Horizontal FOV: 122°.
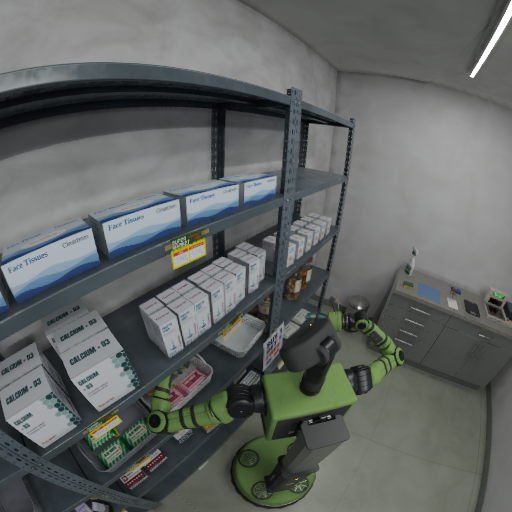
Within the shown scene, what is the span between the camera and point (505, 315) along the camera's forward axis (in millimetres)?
1333

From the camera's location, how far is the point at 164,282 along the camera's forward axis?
3.468 feet

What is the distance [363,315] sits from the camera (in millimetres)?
868

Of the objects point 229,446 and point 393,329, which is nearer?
point 229,446

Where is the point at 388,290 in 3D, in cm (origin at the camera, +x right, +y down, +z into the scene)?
(146.5, 38.1, 237.2)

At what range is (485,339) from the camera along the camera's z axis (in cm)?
136.9

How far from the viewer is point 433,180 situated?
170.3 centimetres

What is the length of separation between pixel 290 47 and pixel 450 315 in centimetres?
241.6

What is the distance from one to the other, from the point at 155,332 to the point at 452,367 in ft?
8.556

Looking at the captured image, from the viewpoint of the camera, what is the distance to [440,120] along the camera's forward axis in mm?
1440

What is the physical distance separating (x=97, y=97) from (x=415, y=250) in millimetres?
2442

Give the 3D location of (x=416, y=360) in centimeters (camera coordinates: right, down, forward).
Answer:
(161.5, 105.1, 189.2)

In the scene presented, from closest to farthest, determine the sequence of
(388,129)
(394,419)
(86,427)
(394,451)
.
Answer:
(86,427) → (394,451) → (394,419) → (388,129)

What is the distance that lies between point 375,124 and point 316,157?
0.698m

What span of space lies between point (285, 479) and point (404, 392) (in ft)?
5.720

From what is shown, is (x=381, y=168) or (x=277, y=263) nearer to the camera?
(x=277, y=263)

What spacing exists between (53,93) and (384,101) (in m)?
2.384

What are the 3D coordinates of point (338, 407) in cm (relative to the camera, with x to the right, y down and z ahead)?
(24.5, 45.0, 58.9)

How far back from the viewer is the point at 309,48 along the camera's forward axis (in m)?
1.317

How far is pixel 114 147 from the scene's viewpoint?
660 millimetres

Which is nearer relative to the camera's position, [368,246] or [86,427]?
[86,427]

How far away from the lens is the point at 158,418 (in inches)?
24.87

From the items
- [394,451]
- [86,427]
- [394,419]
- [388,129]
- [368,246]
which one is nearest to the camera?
[86,427]
